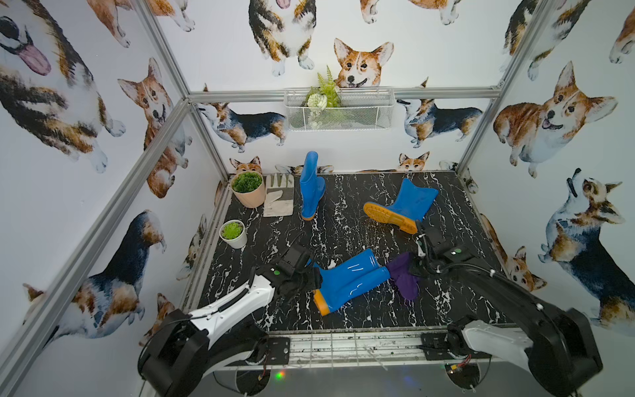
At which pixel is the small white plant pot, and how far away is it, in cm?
(232, 231), 91.0 cm
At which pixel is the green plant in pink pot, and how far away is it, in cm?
(246, 182), 104.0 cm
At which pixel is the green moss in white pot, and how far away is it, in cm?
(232, 230), 90.9 cm
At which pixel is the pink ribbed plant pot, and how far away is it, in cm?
(257, 198), 102.9 cm
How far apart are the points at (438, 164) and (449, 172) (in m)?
0.075
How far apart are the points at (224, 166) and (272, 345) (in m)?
0.836
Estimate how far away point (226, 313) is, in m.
0.476
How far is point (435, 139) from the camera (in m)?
1.138
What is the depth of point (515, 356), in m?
0.506
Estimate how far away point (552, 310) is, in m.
0.444
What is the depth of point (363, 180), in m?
1.225
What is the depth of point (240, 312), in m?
0.506
